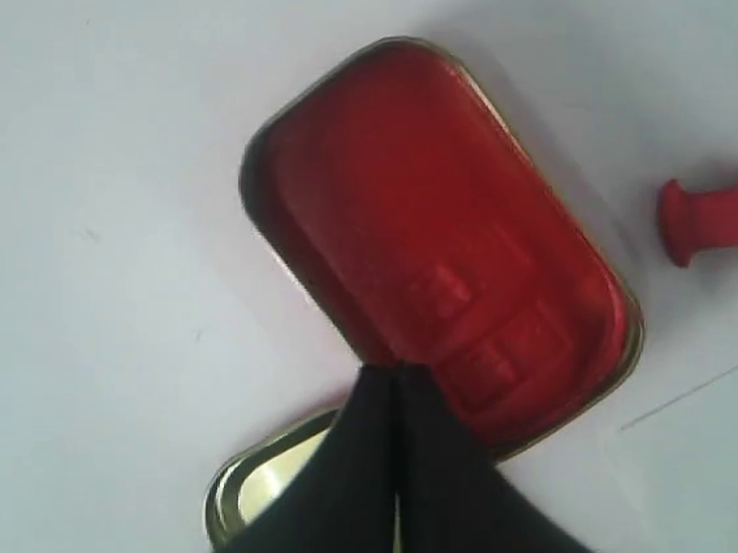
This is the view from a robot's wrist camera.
distance from the spot at (x=475, y=433) to the open red ink tin at pixel (x=445, y=236)? Answer: About 6.7 cm
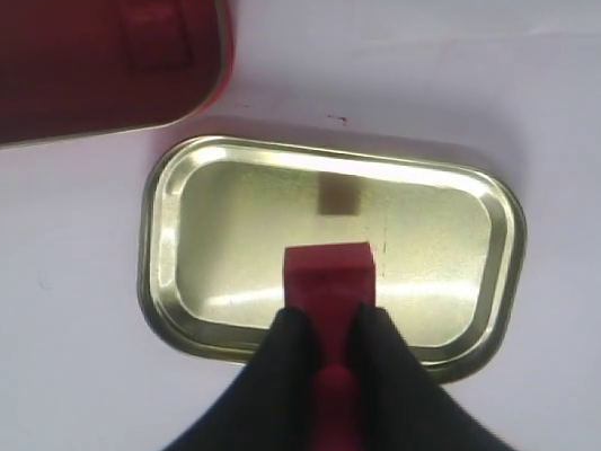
distance from the red stamp at pixel (x=327, y=281) to the gold tin lid at pixel (x=235, y=214)? Answer: About 9.3 cm
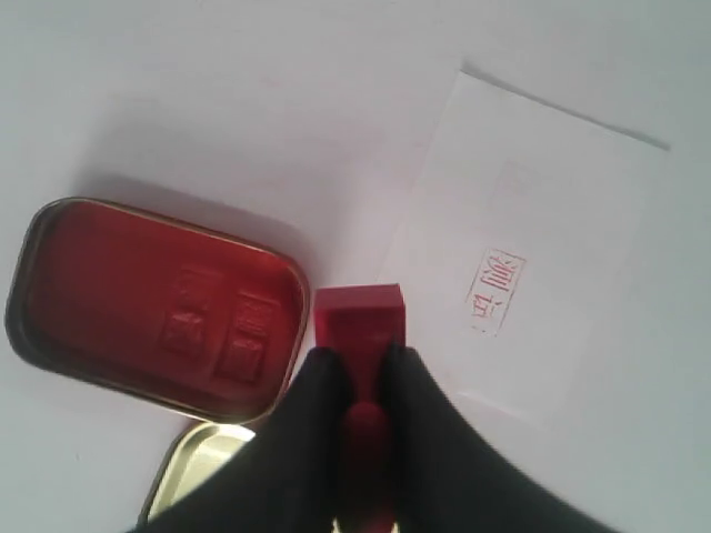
distance from the paper at pixel (x=556, y=222) to the lid at pixel (x=206, y=460)? Answer: About 20.3 cm
